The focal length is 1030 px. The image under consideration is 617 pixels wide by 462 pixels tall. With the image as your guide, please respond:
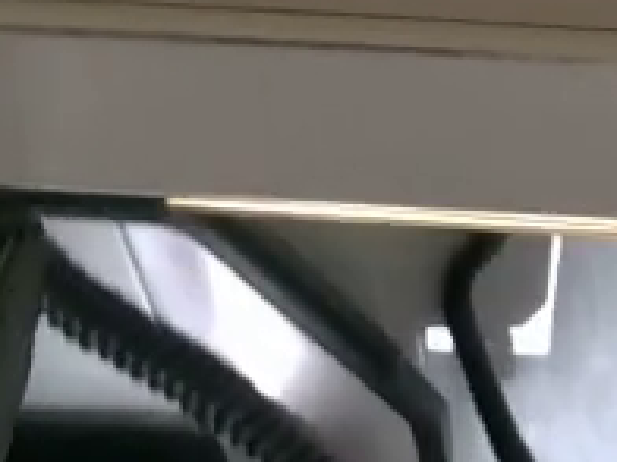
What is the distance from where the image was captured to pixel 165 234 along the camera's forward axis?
42.5cm

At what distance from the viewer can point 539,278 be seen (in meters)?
0.683

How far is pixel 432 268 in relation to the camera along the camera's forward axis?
26.88 inches

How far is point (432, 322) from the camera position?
69.1cm

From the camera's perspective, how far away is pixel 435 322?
69.1cm

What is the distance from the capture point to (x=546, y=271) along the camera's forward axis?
68.1cm

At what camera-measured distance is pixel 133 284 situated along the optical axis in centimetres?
43.1

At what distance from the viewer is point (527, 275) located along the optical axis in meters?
0.683

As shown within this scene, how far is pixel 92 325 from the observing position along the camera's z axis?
0.423 metres
